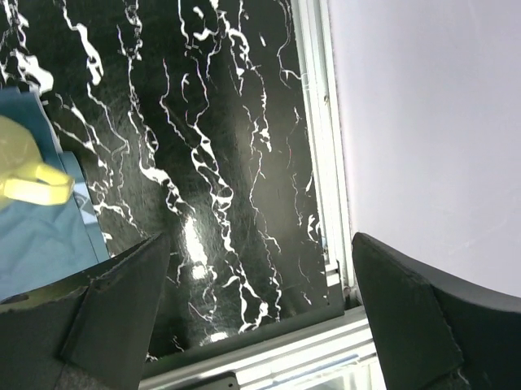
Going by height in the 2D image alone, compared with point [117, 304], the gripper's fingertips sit higher.
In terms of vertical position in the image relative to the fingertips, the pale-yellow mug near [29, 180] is further up.
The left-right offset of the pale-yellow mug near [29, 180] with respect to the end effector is 17.0 centimetres to the left.
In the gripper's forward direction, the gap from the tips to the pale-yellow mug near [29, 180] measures 7.8 centimetres.
